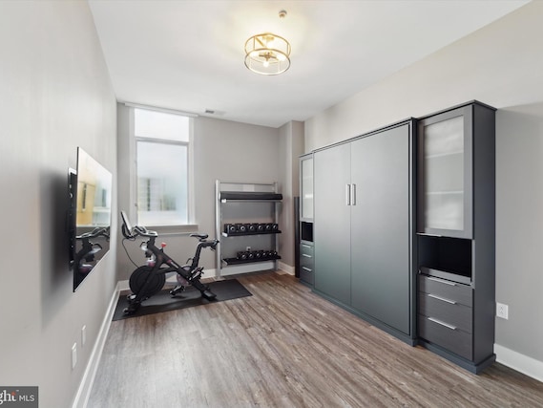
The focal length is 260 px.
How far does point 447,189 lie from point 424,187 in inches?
8.1

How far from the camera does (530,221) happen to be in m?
2.01

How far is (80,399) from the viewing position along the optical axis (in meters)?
1.69

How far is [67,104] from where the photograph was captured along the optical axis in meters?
1.56

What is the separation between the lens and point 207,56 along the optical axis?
282 cm

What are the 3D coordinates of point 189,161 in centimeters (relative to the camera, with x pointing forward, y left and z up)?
(465, 145, 76)

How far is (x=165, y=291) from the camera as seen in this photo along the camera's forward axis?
13.2 feet

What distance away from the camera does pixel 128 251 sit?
4.16 metres

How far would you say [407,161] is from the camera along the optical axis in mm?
2459

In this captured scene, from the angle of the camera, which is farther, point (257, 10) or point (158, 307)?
point (158, 307)

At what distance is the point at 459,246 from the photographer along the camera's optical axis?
2.43 metres

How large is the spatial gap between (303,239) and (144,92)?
3.23m

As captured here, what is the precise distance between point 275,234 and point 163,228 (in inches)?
81.4

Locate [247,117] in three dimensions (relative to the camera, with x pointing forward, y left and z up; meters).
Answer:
(4.74, 0.43, 1.57)

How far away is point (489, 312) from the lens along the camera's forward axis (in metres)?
2.15

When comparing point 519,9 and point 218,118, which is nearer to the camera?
point 519,9

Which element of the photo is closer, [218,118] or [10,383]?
[10,383]

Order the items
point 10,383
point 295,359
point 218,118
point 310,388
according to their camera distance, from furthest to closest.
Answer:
point 218,118, point 295,359, point 310,388, point 10,383

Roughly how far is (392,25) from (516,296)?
8.31 ft

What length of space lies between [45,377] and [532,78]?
364 cm

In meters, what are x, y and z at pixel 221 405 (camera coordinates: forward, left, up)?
(1.74, 0.33, -1.34)

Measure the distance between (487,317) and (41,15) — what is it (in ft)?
11.4

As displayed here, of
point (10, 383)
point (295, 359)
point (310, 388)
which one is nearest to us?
point (10, 383)
